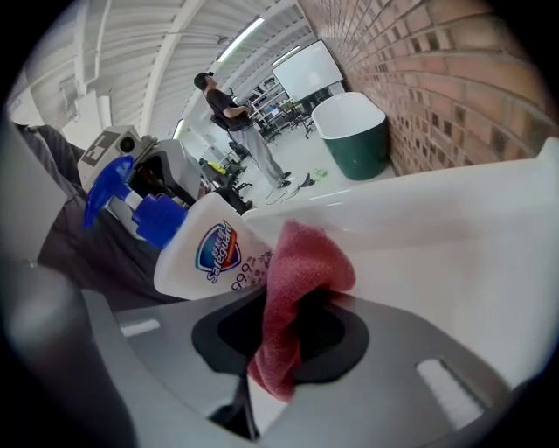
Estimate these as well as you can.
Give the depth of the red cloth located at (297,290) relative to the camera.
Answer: 7.5 cm
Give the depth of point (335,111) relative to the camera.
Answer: 129.2 cm
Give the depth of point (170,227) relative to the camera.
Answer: 6.5 cm
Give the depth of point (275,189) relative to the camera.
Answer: 207.1 cm
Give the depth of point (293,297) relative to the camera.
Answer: 7.5 cm
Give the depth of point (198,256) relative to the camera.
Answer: 6.4 cm
